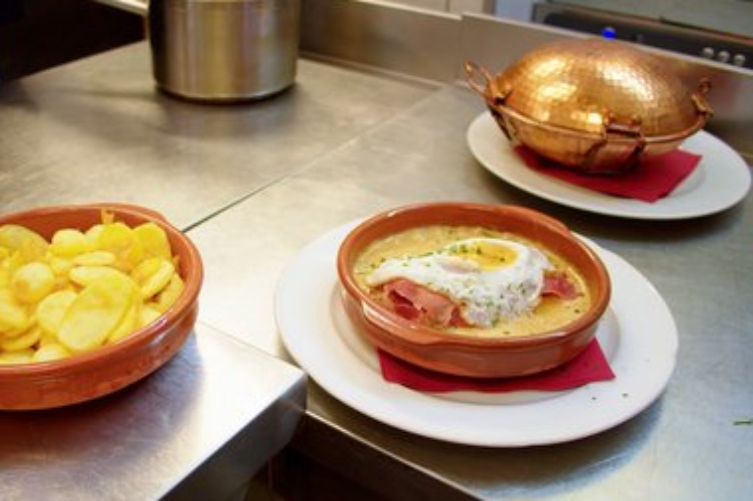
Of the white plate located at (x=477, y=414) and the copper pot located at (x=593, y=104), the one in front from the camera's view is the white plate.
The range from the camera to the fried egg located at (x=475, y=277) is 973 mm.
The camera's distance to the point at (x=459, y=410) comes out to 925 mm.
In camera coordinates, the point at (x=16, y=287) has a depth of 921 mm.
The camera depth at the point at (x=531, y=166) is 1295 mm.
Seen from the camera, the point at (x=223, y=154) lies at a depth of 1407 mm.
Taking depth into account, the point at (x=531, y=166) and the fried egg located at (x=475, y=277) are 357 mm apart.
